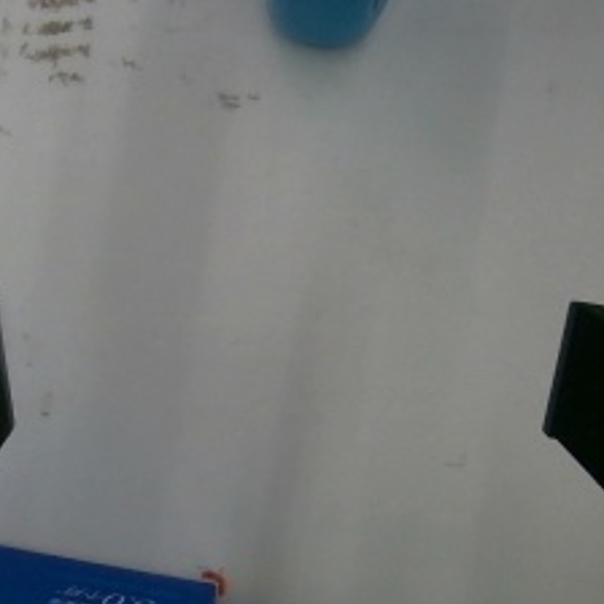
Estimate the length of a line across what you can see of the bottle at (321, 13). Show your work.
True span ≈ 4.0 cm
Edges: (270, 13), (378, 13)
Apparent span = 378 - 270 = 108 px
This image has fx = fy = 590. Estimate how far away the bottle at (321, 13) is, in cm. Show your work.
Depth = focal length * true span / apparent span = 590 * 4.0 / 108 = 21.9 cm
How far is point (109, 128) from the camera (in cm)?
23.8
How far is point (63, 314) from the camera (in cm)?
23.7
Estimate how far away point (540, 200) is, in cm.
22.1
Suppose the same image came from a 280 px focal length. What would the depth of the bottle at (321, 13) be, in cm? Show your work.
Depth = focal length * true span / apparent span = 280 * 4.0 / 108 = 10.4 cm
